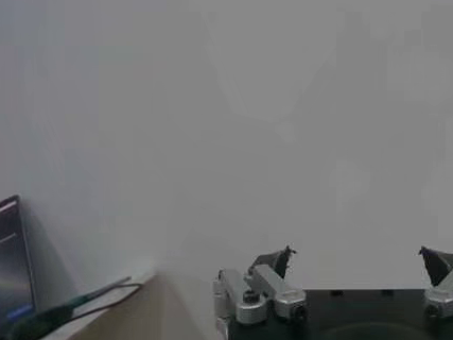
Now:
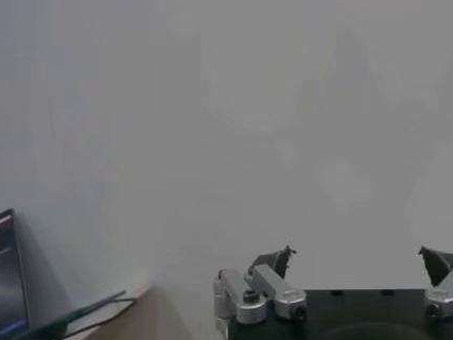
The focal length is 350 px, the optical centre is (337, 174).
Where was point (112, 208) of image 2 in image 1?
[118, 194]
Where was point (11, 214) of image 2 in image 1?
[16, 199]
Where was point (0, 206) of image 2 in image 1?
[2, 194]
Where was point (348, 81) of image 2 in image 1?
[356, 65]
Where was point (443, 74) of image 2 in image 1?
out of view
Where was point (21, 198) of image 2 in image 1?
[25, 184]
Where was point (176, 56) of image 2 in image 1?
[182, 40]
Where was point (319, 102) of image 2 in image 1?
[326, 87]
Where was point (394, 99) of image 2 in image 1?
[402, 84]
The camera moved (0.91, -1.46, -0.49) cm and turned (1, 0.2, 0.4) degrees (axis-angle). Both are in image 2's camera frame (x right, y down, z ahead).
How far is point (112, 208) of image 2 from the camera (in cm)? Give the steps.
In image 1: (118, 194)
Lens distortion: small
Corrected for the turn = (118, 194) rotated by (-1, -0.2, -0.4) degrees = (116, 202)
Parallax in y = 202 - 208 = -6 px, too small to triangulate
Depth by eye ~ 67.9 cm
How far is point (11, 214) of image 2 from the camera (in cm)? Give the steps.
In image 1: (16, 199)
Lens distortion: too large to triangulate
Depth by eye ~ 69.6 cm
